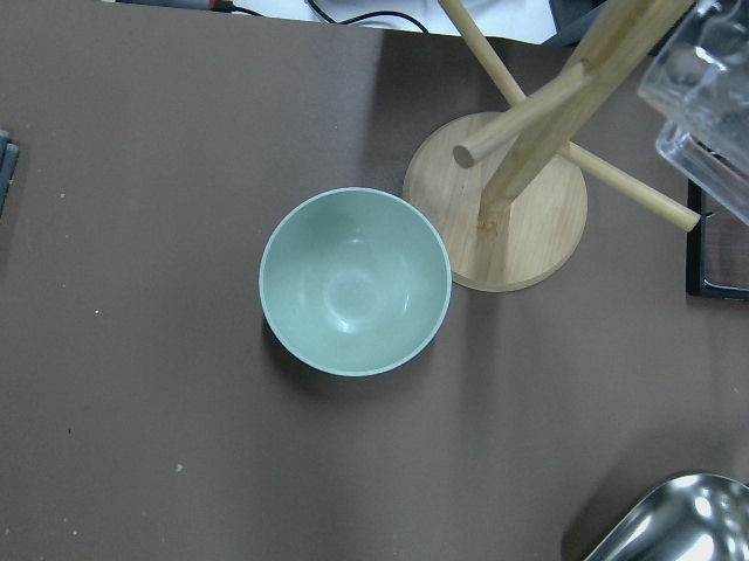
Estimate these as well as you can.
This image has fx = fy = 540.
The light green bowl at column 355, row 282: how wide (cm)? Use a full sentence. The light green bowl at column 355, row 282 is roughly 13.3 centimetres across.
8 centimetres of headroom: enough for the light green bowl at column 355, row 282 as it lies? Yes
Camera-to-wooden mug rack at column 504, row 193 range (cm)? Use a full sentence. The wooden mug rack at column 504, row 193 lies at roughly 38.6 centimetres from the camera.
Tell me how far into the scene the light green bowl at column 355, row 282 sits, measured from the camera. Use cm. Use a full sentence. The distance between the lens and the light green bowl at column 355, row 282 is 42.3 centimetres.
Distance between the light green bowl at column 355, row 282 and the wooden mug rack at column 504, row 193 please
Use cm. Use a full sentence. The vector from the light green bowl at column 355, row 282 to the wooden mug rack at column 504, row 193 has a length of 13.1 centimetres.
